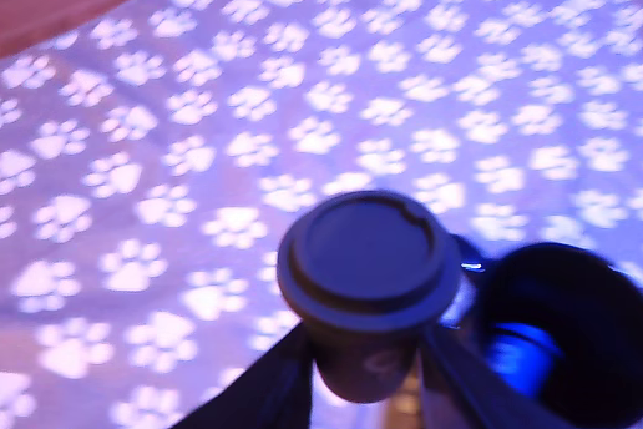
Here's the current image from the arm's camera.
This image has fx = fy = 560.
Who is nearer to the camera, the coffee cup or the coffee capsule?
coffee cup
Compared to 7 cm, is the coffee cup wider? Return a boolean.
False
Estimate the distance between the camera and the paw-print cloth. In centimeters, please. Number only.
36.6
